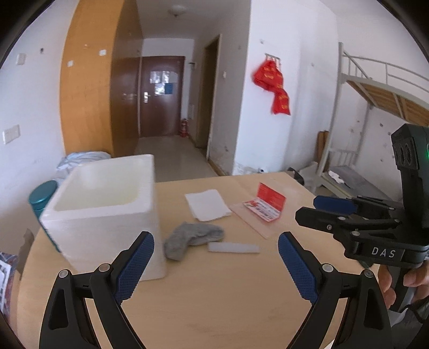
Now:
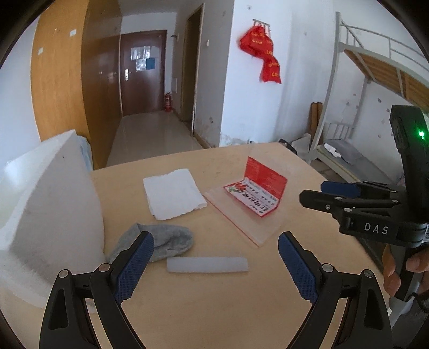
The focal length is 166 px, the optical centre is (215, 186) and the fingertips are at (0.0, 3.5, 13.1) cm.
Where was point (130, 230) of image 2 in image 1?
[179, 226]
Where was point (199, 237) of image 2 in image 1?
[227, 232]
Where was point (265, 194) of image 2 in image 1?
[271, 208]
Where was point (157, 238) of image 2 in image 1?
[201, 231]
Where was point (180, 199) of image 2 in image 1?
[213, 208]
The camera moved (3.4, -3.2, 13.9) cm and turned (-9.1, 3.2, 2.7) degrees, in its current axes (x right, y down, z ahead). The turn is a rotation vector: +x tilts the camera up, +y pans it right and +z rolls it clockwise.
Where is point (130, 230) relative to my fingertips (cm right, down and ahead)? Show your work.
In image 1: (179, 226)
Lens distortion: too large to triangulate
Depth ≈ 20.8 cm
Right of the camera ≈ -12.1 cm
Down from the camera ≈ 6.2 cm
From the fingertips = (right, down, depth) - fingertips = (-12.1, 6.2, 20.8) - (0.0, 3.5, 13.1) = (-12.1, 2.7, 7.7) cm
Would closing now pinch that exact spot? no
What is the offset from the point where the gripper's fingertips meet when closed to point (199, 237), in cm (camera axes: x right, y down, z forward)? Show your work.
In image 1: (227, 232)
Lens distortion: small
With the camera's turn undone = (227, 232) rotated by (9.1, -3.2, -2.7) degrees = (219, 204)
Parallax in y = 204 - 237 = -33 px
Pixels from centre = 204 - 186 = 18 px
Depth = (focal length × move down - pixels from centre × move ahead) / parallax = (166 × (-3.2) - 18 × 13.9) / (-33) = (-531.2 - 250.2) / (-33) = -781.4 / (-33) = 23.7 cm
Right of the camera ≈ -2.4 cm
Down from the camera ≈ 7.5 cm
From the fingertips = (right, down, depth) - fingertips = (-2.4, 7.5, 23.7) - (0.0, 3.5, 13.1) = (-2.4, 4.0, 10.6) cm
Would closing now pinch that exact spot? no
